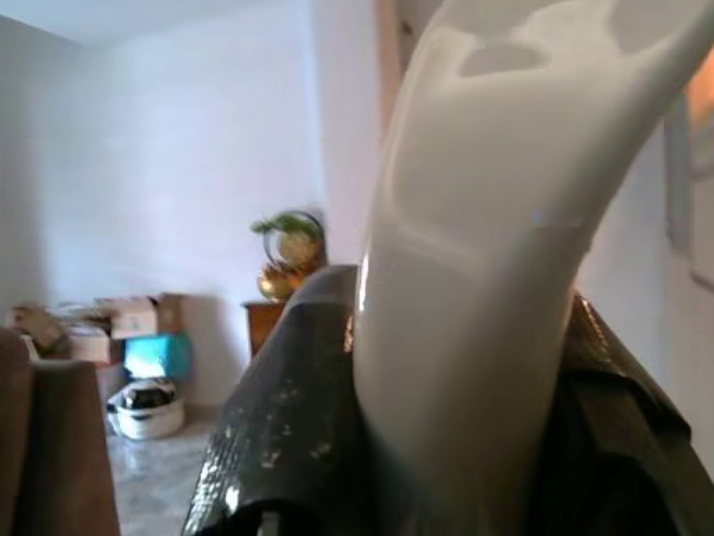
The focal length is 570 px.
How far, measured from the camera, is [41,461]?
88.8 centimetres

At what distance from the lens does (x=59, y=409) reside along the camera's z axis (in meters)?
0.926

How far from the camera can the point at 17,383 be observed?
87.1 centimetres

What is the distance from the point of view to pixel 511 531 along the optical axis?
0.064m

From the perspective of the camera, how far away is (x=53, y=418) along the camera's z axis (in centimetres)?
91.8
